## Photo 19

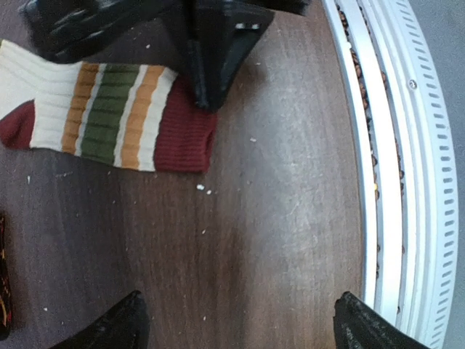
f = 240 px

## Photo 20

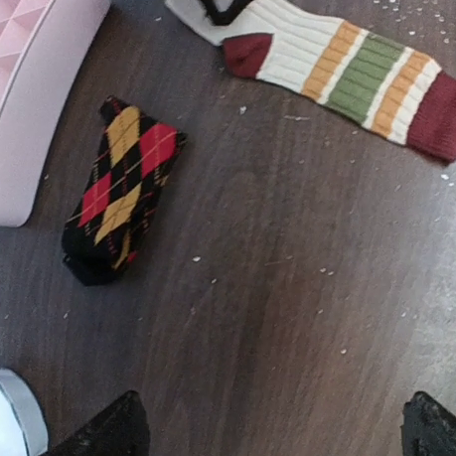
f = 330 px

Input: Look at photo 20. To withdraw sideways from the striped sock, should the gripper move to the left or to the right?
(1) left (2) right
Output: 1
